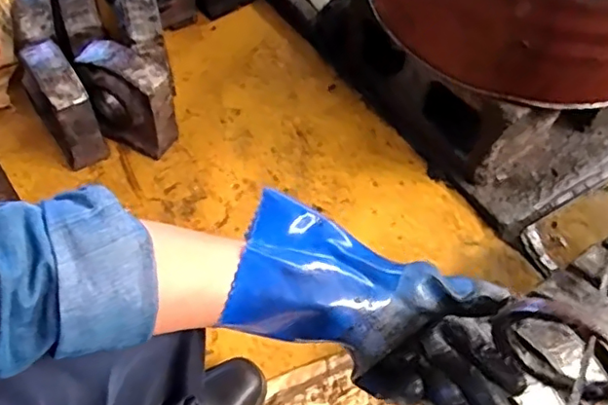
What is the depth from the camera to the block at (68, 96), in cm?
110.0
